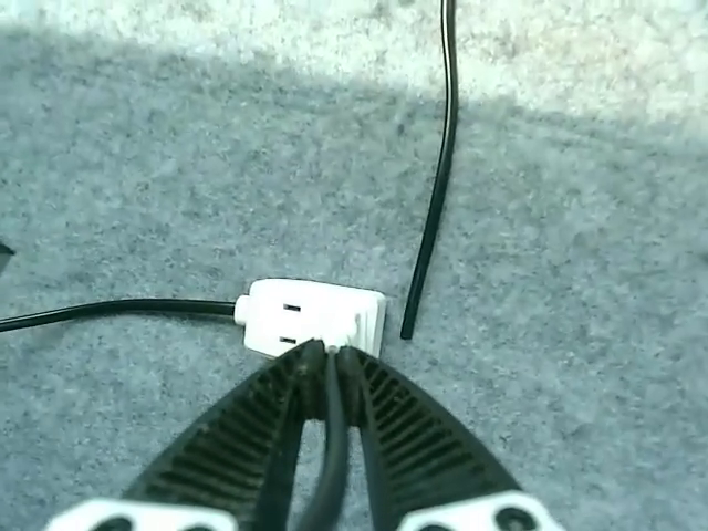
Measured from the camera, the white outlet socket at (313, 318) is 17.1 centimeters away.
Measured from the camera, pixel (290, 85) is 19.5 centimeters away.
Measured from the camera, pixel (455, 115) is 18.1 centimeters away.
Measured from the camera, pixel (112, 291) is 21.5 centimeters away.
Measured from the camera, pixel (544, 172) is 17.8 centimeters away.
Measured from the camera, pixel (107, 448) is 21.9 centimeters away.
